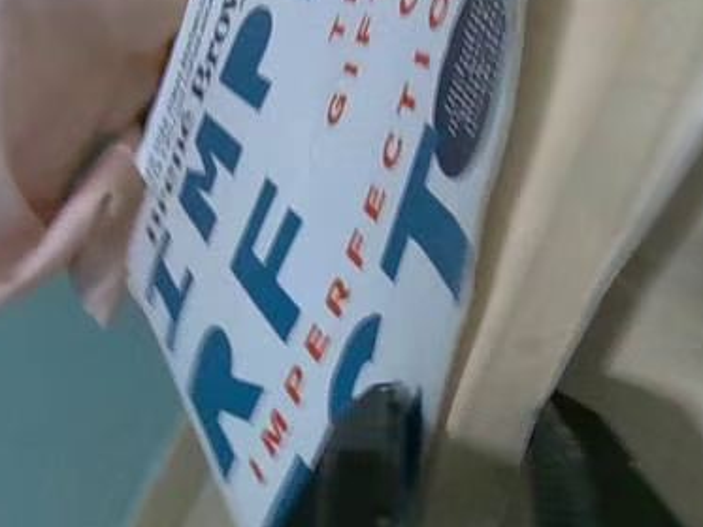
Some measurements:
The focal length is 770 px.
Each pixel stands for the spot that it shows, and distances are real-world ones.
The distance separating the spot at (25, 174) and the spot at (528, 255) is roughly 23.6 centimeters.
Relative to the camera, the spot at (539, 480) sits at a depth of 8.2 centimeters.
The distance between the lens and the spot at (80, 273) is 29.7 centimeters.
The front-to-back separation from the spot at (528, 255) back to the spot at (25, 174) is 19.0 centimeters.
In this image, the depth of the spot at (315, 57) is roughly 16.7 centimeters.
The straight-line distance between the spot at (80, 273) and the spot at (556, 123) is 24.5 centimeters.
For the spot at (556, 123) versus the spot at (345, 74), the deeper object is the spot at (345, 74).
